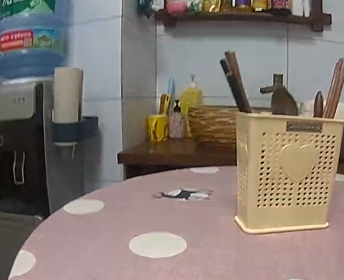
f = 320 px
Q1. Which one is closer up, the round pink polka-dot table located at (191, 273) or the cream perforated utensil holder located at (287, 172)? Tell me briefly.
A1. The round pink polka-dot table is in front.

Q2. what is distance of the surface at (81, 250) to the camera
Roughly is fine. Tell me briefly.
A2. The surface at (81, 250) sits about 349mm away.

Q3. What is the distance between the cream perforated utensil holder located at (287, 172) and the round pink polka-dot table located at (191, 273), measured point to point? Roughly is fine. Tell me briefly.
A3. I'd say 179mm.

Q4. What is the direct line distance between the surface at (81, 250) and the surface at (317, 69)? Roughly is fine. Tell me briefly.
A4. approx 1283mm

